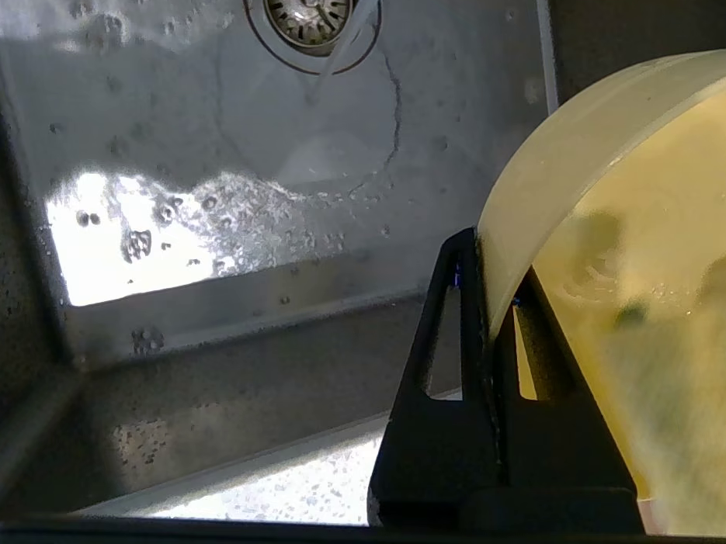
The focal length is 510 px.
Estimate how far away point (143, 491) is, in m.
0.230
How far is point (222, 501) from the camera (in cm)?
23.9
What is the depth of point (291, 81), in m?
0.431
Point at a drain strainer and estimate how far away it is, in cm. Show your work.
Position in the image: (307, 9)
Edges: (269, 20), (346, 20)
Size in the image = 346 - 269 = 77 px
Real size: about 6.5 cm
Depth = focal length * real size / size in the image = 510 * 6.5 / 77 = 43.1 cm
